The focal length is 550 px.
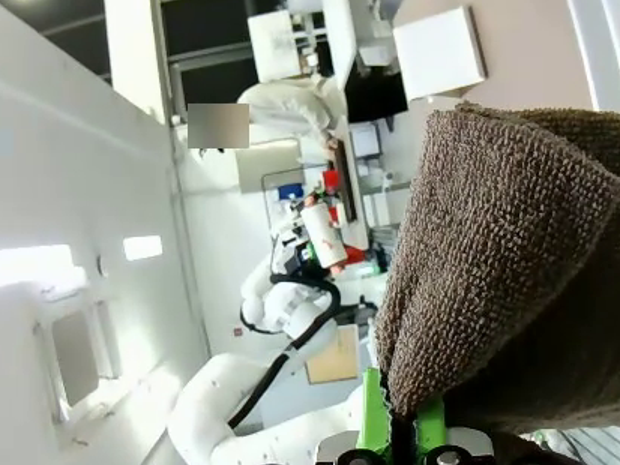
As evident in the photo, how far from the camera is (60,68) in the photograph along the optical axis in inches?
136.43

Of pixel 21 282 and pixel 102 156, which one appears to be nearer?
pixel 21 282

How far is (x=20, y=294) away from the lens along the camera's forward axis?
2488 millimetres

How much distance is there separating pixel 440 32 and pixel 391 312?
644mm

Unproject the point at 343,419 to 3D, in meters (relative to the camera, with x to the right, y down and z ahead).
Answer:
(0.059, 0.326, 0.920)

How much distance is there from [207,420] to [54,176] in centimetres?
266.0

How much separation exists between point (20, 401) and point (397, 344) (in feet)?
8.76

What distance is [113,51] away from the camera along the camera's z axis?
16.485 feet

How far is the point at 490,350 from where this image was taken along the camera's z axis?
0.11 meters

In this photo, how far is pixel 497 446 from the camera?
4.13 inches

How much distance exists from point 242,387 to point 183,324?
13.775 feet

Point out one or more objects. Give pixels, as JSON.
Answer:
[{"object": "cloth", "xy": [604, 257]}]

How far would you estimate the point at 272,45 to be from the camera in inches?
183.12

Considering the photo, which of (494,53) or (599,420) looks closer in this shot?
(599,420)

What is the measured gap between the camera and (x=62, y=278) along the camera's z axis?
2.98 m

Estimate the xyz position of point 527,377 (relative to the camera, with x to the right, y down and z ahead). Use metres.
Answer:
(0.052, 0.034, 0.121)

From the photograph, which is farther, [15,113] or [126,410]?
[126,410]

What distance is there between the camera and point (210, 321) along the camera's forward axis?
17.933 feet
